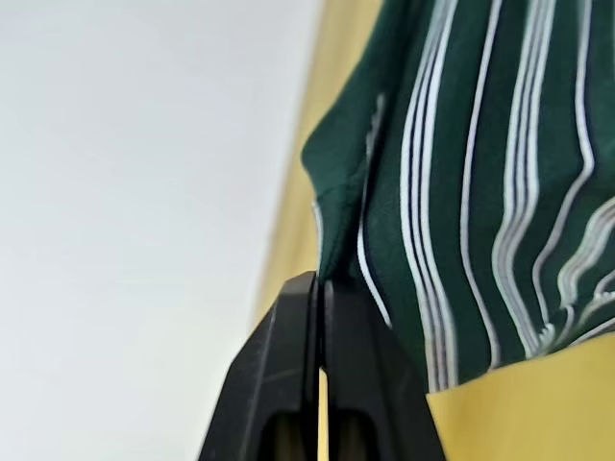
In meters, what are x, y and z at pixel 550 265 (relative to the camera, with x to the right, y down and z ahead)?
(0.096, 0.006, 0.117)

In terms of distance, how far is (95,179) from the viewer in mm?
522

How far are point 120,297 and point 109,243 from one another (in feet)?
0.35

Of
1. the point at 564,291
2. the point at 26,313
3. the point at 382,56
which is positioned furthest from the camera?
the point at 26,313

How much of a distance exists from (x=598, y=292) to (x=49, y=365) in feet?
2.48

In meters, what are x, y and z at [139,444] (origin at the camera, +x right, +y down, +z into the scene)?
(-0.378, 0.427, 0.637)

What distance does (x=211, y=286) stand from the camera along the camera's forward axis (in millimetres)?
652

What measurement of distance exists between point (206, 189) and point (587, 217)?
1.997 ft

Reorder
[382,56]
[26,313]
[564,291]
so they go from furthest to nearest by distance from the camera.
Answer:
[26,313] → [564,291] → [382,56]

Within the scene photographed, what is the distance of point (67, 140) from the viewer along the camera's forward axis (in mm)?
499

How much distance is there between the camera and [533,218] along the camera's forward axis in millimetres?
109

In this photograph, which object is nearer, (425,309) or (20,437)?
(425,309)

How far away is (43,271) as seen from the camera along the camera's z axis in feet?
1.67

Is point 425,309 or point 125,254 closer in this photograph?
point 425,309

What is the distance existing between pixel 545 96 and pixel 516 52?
2.0cm

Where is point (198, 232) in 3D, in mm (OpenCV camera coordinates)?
(-241, -36, 618)

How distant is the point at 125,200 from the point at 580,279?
63.8 cm

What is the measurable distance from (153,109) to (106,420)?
62.6 cm

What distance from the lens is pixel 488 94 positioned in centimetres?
10.1

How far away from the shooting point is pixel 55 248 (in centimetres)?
51.3

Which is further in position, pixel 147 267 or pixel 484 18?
pixel 147 267

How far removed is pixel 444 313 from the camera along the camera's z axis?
0.338 ft

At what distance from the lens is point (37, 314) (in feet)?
1.69
